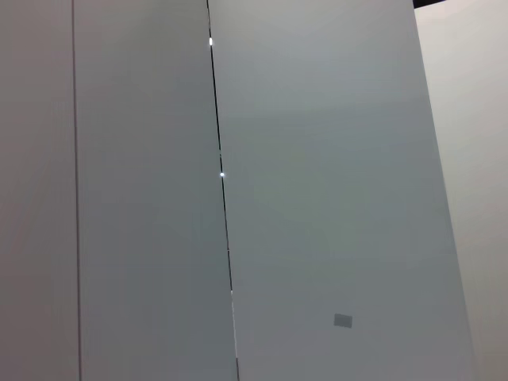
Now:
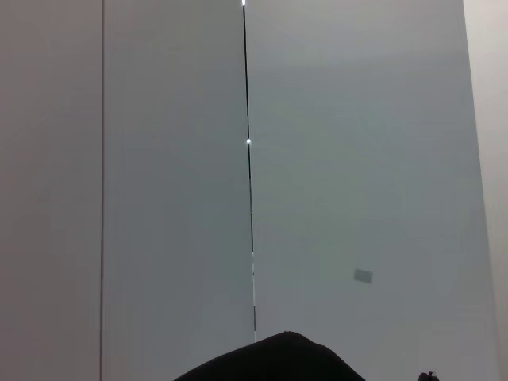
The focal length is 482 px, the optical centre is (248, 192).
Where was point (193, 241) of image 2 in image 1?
[171, 295]
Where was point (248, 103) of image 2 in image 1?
[222, 151]
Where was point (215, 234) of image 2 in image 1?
[193, 285]
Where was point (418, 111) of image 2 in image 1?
[388, 156]
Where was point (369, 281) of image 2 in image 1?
[349, 325]
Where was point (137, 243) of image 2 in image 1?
[115, 303]
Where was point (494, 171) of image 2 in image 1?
[464, 204]
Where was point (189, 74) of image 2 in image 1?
[164, 127]
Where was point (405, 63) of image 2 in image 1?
[372, 110]
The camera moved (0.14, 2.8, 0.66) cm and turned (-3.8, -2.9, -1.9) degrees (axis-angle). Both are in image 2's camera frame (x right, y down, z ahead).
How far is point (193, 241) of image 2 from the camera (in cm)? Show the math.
In image 1: (171, 295)
Lens distortion: small
Without the rotation = (171, 295) rotated by (3.8, 2.9, 1.9) degrees = (194, 259)
Shift in y = 259 - 241 = 18 px
Pixels from centre = 259 - 192 = 67 px
Depth = (focal length × move down - pixels from centre × move ahead) / shift = (482 × 2.8 - 67 × 0.66) / 18 = (1349.6 - 44.22) / 18 = 1305.38 / 18 = 72.5 cm
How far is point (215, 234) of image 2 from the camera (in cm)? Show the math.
In image 1: (193, 285)
Lens distortion: small
Without the rotation = (193, 285) rotated by (3.8, 2.9, 1.9) degrees = (216, 250)
Shift in y = 250 - 234 = 16 px
Pixels from centre = 250 - 192 = 58 px
Depth = (focal length × move down - pixels from centre × move ahead) / shift = (482 × 2.8 - 58 × 0.66) / 16 = (1349.6 - 38.28) / 16 = 1311.32 / 16 = 82.0 cm
